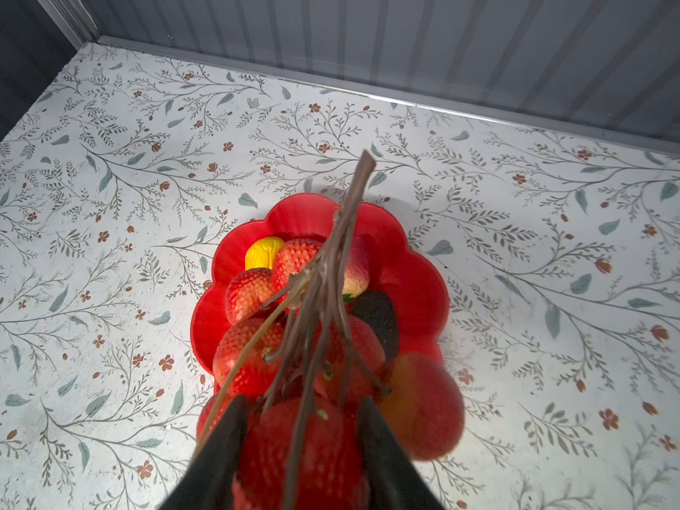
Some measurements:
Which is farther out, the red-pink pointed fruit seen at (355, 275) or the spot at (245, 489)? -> red-pink pointed fruit seen at (355, 275)
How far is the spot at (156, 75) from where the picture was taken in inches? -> 18.3
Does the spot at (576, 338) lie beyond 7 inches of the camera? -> Yes
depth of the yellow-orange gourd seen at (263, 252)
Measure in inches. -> 11.7
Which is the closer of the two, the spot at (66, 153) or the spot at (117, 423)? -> spot at (117, 423)
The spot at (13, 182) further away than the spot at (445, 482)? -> Yes
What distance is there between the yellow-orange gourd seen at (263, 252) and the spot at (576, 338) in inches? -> 13.3
